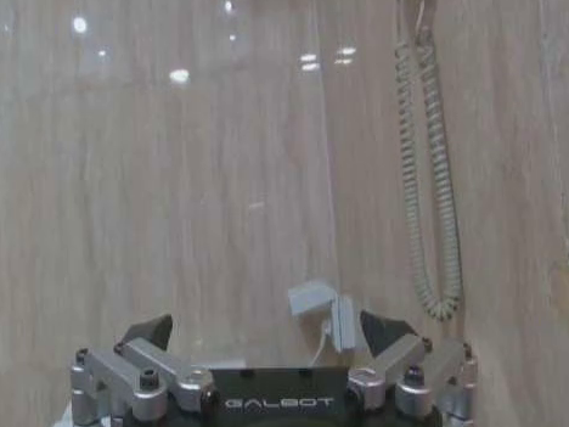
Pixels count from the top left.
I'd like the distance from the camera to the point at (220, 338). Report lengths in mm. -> Estimated at 1096 mm.
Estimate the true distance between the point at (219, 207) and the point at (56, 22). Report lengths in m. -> Best guess: 0.624 m.
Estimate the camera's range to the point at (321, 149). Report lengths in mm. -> Maybe 1136 mm.
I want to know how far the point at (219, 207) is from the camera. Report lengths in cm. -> That's 110.8 cm.
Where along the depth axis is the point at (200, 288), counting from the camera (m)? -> Close to 1.097 m.
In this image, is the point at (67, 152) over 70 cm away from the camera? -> yes
